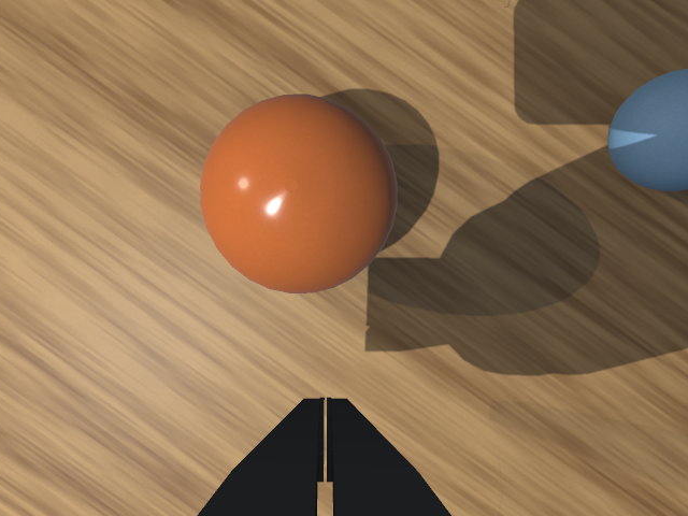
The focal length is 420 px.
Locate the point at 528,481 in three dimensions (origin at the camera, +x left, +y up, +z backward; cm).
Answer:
(-8.0, -9.7, -18.9)

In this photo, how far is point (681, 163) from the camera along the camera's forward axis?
14.9cm

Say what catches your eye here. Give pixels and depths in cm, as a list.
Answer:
- ball (299, 194): 11.3 cm

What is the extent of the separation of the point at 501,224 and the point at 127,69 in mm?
171

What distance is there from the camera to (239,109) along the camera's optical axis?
176 millimetres

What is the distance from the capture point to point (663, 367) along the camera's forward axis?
0.189 m

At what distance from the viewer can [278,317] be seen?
18.2cm

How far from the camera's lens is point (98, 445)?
182 mm

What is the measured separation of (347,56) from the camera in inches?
6.96

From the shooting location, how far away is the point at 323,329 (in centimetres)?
18.2

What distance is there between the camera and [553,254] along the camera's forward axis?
0.605 feet

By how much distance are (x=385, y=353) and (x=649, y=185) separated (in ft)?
0.389

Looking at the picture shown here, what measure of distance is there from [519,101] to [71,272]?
0.671 feet

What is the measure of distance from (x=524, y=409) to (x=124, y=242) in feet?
0.614

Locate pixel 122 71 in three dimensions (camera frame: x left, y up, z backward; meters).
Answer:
(0.094, 0.079, -0.174)
